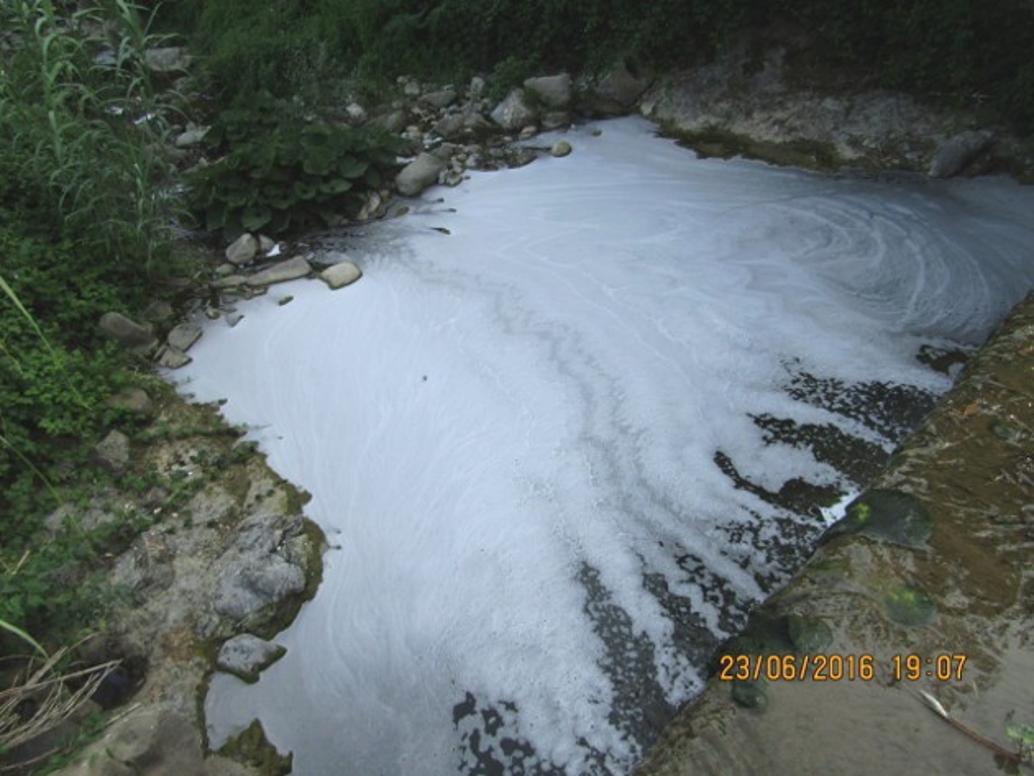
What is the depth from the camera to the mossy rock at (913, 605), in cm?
153.1
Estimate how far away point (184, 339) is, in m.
3.082
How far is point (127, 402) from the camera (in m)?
2.688
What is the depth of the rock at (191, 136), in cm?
467.4
